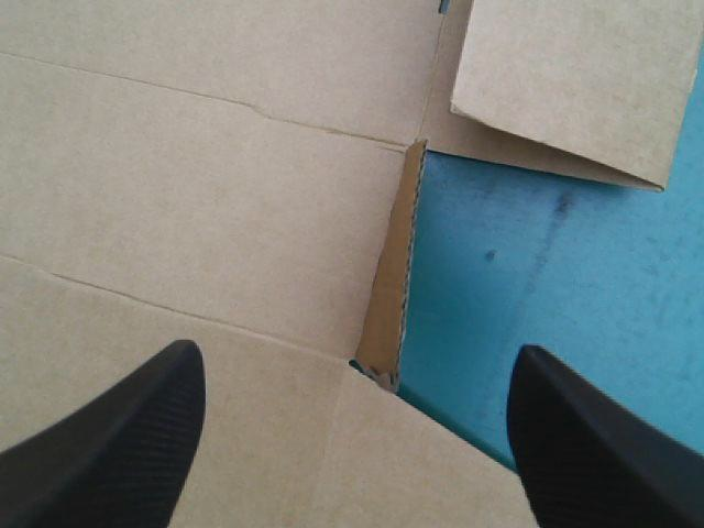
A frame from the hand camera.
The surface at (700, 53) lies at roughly 212 mm from the camera.
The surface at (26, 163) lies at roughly 278 mm from the camera.
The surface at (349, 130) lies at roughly 251 mm from the camera.
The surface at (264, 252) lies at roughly 257 mm from the camera.
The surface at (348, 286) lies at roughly 250 mm from the camera.
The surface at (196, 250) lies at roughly 263 mm from the camera.
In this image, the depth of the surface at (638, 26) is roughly 196 mm.
